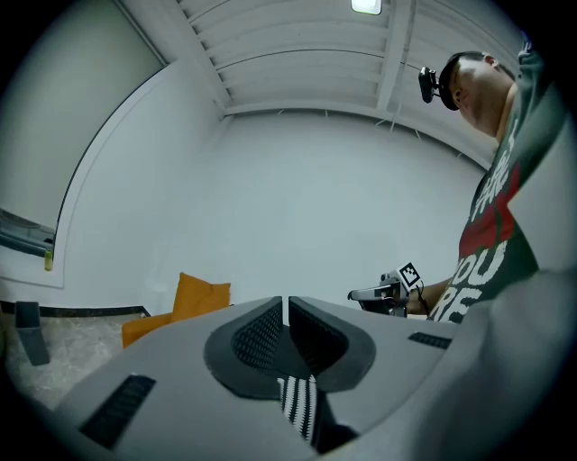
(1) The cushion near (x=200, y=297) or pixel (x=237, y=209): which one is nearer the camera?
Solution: The cushion near (x=200, y=297), I think.
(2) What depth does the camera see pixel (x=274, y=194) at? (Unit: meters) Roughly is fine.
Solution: 1.07 m from the camera.
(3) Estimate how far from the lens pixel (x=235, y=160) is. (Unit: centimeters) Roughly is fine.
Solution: Close to 124 cm.
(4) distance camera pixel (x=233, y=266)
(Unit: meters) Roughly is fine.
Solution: Looks like 0.98 m.
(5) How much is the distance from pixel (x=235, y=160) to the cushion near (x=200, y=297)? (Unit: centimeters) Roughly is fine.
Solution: I'd say 125 cm.
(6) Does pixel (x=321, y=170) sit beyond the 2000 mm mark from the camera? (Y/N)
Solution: N
